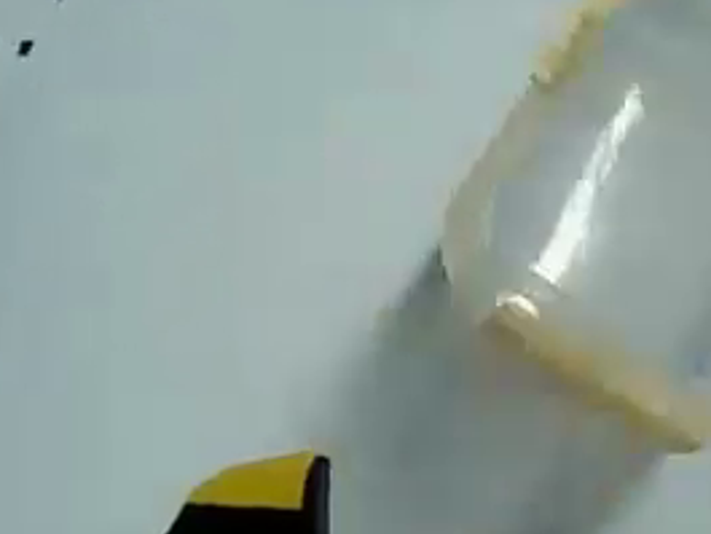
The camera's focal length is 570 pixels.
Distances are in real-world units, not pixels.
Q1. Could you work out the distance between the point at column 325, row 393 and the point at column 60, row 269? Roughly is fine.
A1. 13 cm.

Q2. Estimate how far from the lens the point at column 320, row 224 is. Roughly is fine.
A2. 22 cm.

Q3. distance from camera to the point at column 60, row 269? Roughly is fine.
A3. 23 cm.

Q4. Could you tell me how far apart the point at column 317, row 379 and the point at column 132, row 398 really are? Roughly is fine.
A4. 8 cm.

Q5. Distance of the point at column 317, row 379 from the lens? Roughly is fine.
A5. 21 cm.

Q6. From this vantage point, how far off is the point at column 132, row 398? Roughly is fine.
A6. 21 cm.

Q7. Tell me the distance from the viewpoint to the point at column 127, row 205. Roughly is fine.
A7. 23 cm.

